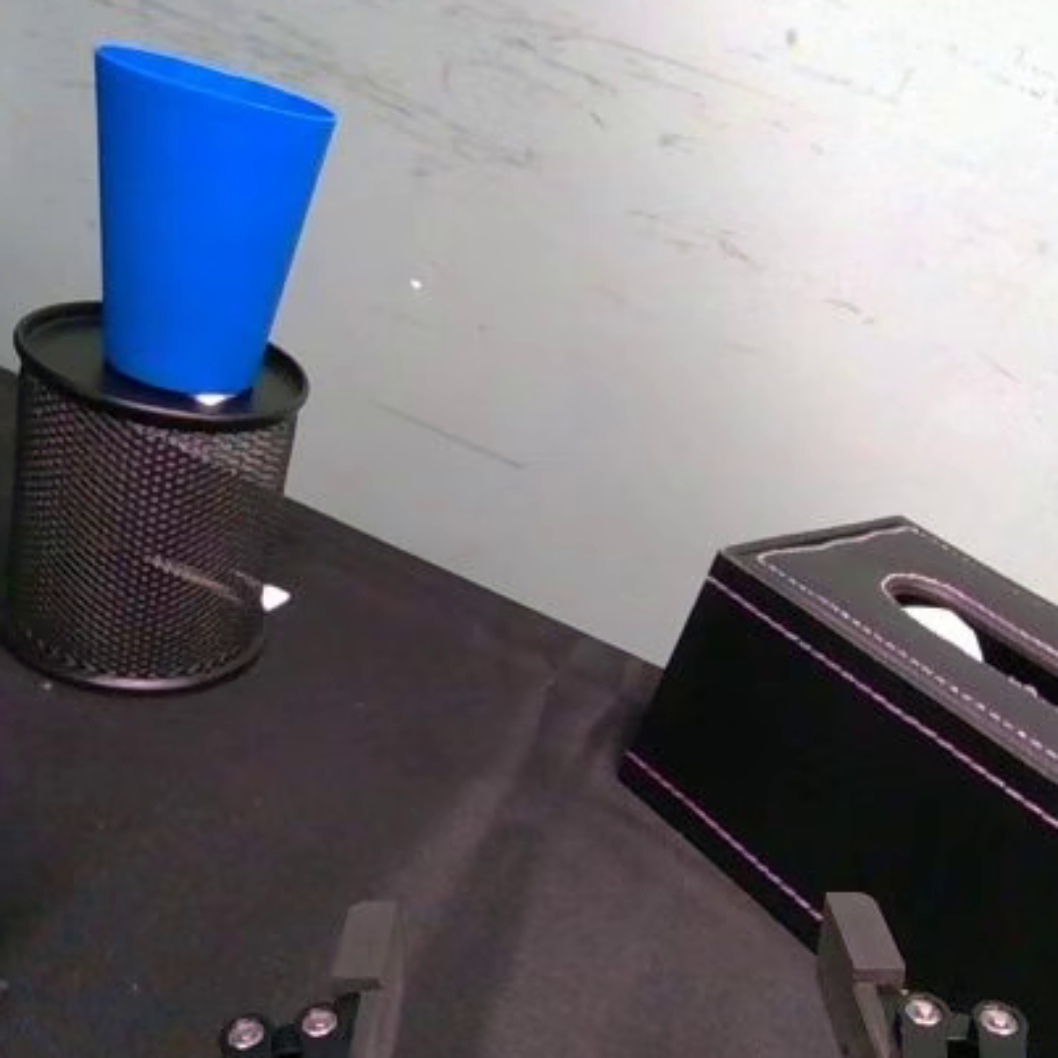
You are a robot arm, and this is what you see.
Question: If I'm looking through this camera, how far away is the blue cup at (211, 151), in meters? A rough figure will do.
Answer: Somewhere near 0.26m.

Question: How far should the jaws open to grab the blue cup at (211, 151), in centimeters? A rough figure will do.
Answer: About 5cm, judging by the image.

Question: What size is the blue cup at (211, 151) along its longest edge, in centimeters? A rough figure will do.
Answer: Estimated 9cm.

